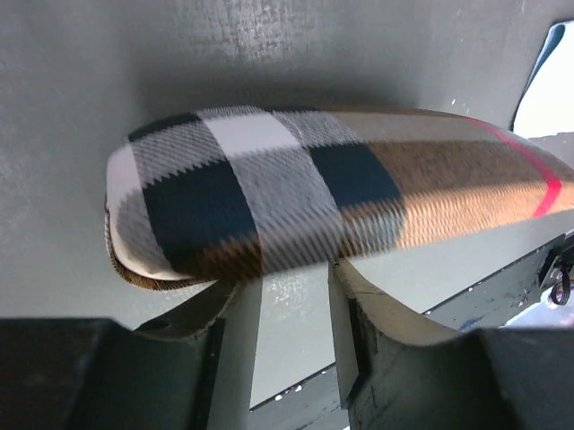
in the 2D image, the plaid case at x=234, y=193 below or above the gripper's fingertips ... above
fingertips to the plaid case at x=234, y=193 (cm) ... 6.3
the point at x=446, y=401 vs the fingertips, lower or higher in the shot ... lower
